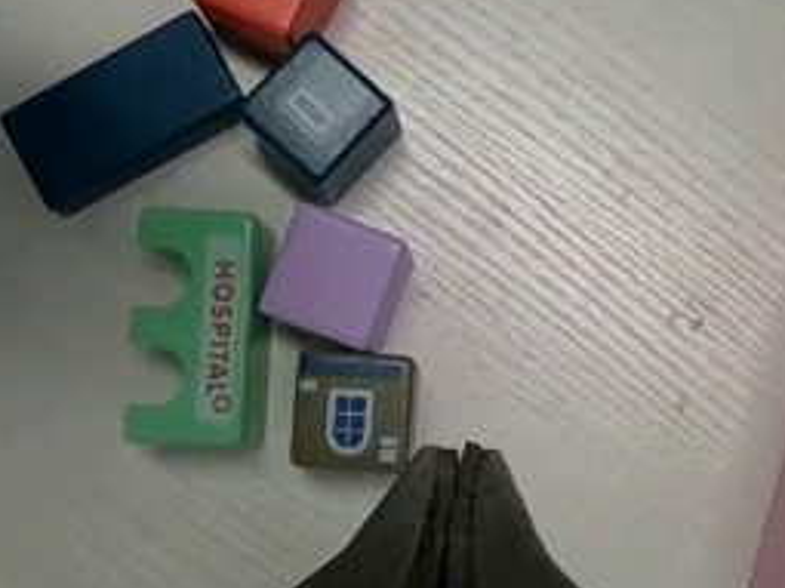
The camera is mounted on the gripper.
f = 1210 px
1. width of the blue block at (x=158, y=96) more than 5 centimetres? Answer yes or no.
no
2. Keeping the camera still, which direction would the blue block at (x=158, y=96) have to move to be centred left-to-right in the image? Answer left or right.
right
